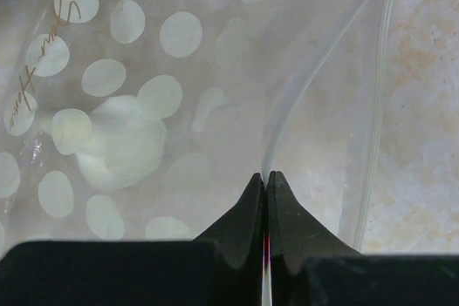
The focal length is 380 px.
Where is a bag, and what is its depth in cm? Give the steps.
Position in the image: (192, 29)
Edge pixels: (8, 97), (380, 96)
Span in pixels = √((380 - 8)² + (97 - 96)²) = 372 px
Real span ≈ 30.4 cm
Depth = focal length · real span / span in pixels = 380 · 30.4 / 372 = 31.1 cm
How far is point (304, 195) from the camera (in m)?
0.33
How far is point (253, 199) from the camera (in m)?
0.11
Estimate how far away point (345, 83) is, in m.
0.34
